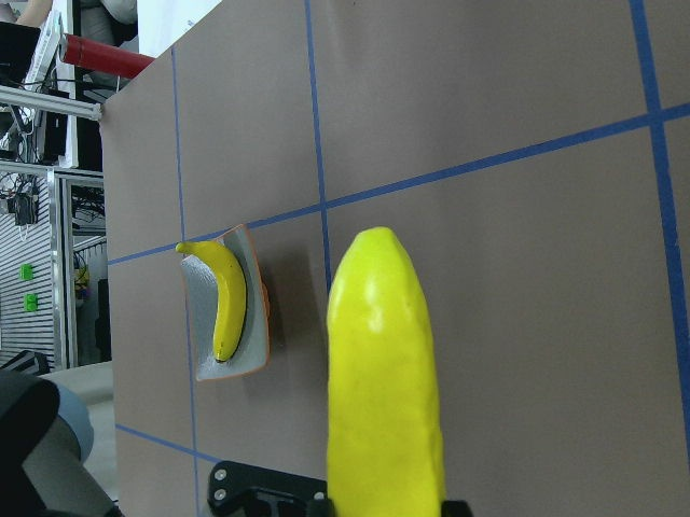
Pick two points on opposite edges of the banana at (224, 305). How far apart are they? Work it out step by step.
True size ≈ 16.1 cm
Endpoints: (202, 241), (238, 343)
Size in pixels = √((238 - 202)² + (343 - 241)²) = 108 px
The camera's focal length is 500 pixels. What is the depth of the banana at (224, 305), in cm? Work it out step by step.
Distance = focal length × true size / size in pixels = 500 × 16.1 / 108 = 74.5 cm
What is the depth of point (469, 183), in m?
0.524
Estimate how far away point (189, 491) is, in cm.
95.7
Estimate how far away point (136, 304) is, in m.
1.134
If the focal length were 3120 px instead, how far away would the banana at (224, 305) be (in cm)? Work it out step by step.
Distance = focal length × true size / size in pixels = 3120 × 16.1 / 108 = 465.1 cm
